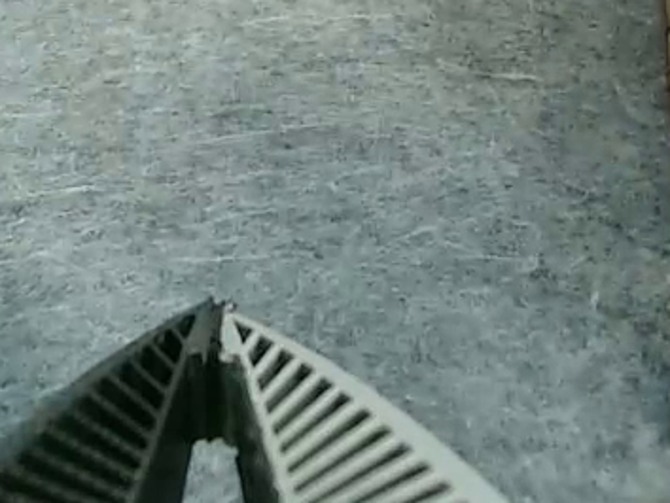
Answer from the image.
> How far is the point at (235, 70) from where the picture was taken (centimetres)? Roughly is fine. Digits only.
24
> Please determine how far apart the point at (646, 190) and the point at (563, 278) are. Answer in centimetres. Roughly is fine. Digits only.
4
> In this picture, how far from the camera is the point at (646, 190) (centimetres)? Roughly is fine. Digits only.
24
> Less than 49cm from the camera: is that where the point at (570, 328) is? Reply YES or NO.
YES.
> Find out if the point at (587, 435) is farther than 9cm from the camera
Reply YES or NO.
YES.
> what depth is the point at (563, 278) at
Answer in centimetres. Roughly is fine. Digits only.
22
